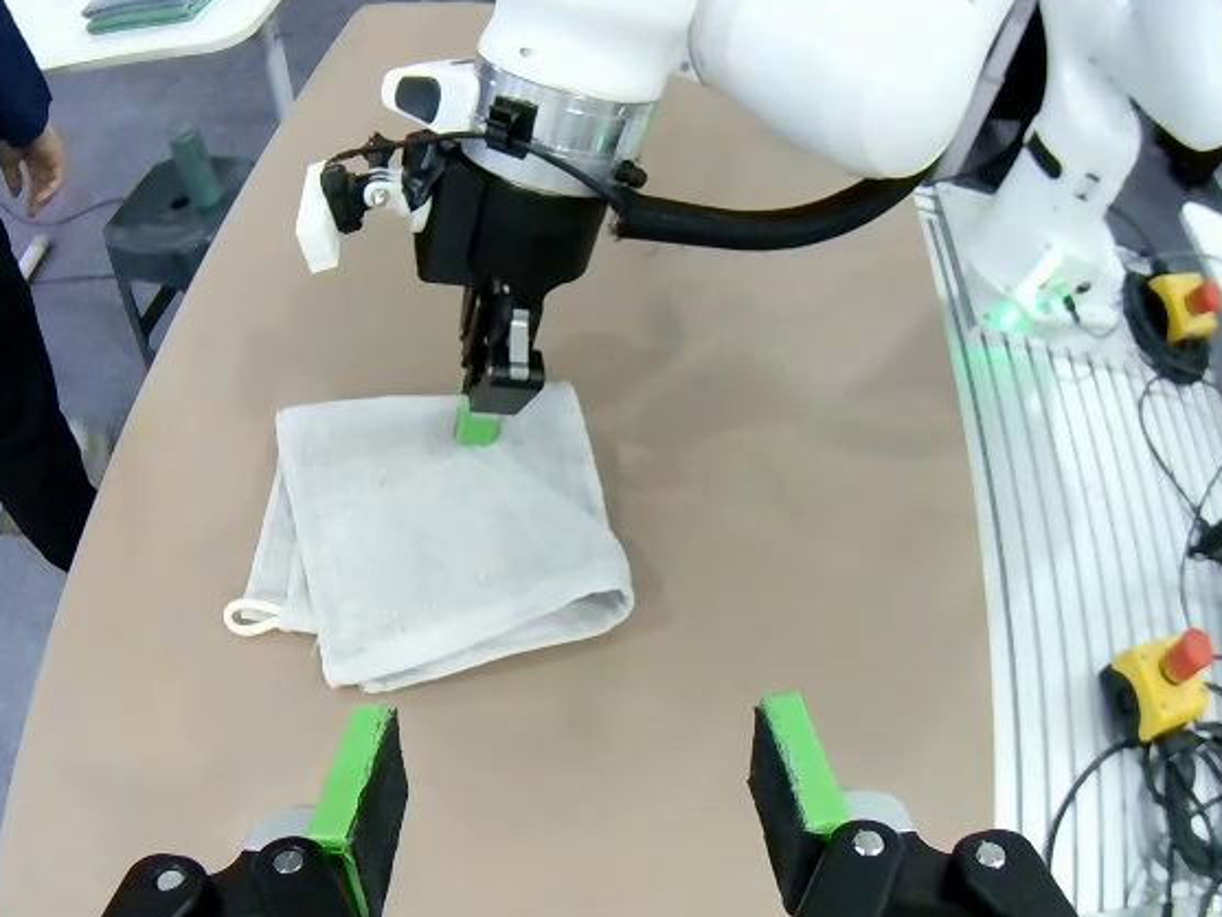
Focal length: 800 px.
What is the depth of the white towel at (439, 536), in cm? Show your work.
Real span: about 21.7 cm
Edge pixels: (255, 557), (606, 518)
Span in pixels = sqrt((606 - 255)^2 + (557 - 518)^2) = 353 px
Distance = focal length * real span / span in pixels = 800 * 21.7 / 353 = 49.2 cm
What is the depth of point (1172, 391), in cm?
75.9
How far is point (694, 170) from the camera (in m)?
0.644
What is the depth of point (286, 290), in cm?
56.5
